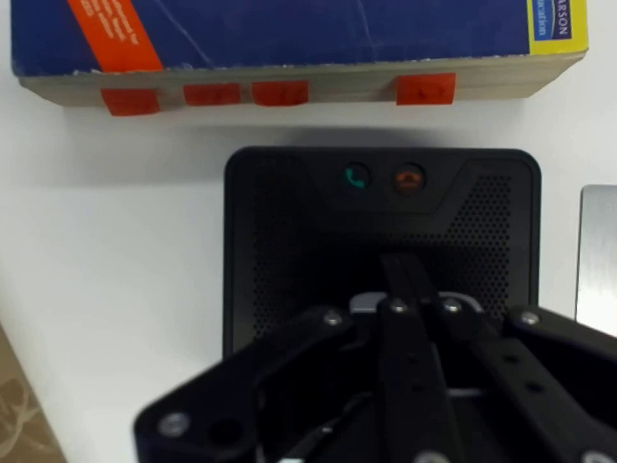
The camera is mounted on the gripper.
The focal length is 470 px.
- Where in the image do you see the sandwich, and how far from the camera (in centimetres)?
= No sandwich in this image.
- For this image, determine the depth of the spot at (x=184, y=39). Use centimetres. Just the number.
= 20.3
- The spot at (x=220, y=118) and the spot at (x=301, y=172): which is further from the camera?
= spot at (x=220, y=118)
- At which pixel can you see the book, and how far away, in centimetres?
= (x=281, y=35), 20.2 centimetres
